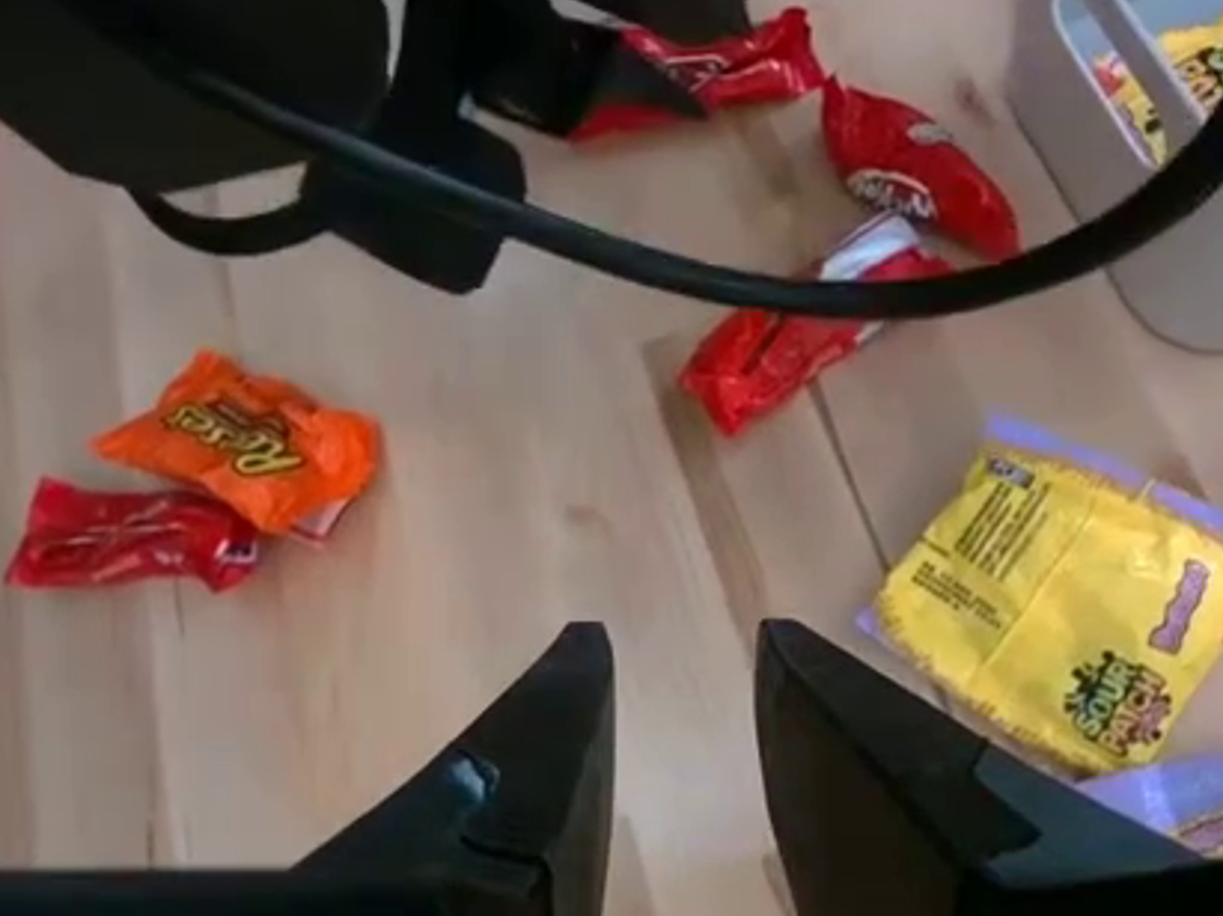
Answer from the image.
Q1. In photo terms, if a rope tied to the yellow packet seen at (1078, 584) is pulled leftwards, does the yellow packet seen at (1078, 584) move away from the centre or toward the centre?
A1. toward the centre

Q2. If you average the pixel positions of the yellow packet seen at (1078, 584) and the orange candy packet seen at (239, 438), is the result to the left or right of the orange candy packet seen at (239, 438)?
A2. right

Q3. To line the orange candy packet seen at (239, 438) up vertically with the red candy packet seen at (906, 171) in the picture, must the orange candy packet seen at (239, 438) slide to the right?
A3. yes

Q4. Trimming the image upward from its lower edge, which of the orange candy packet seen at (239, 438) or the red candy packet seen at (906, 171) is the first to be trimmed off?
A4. the orange candy packet

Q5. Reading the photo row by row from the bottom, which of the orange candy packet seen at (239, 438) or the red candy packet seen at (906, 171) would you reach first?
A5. the orange candy packet

